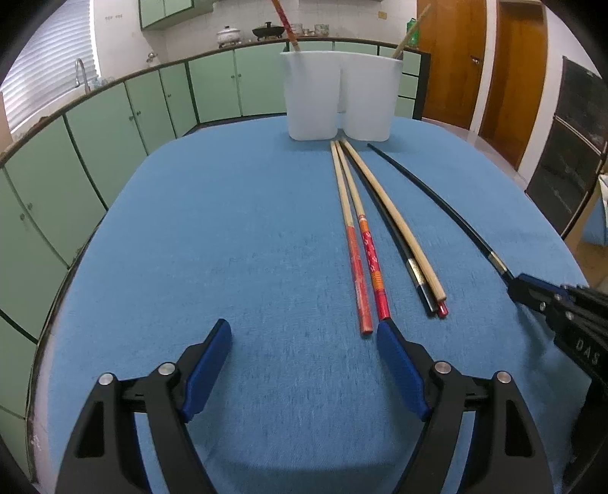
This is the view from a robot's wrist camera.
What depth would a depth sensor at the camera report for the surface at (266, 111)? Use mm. 1783
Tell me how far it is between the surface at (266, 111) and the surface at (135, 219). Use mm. 2051
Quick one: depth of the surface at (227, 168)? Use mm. 242
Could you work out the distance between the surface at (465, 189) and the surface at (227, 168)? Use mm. 278
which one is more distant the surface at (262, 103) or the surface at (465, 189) surface at (262, 103)
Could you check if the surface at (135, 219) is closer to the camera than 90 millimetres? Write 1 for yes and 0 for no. 0
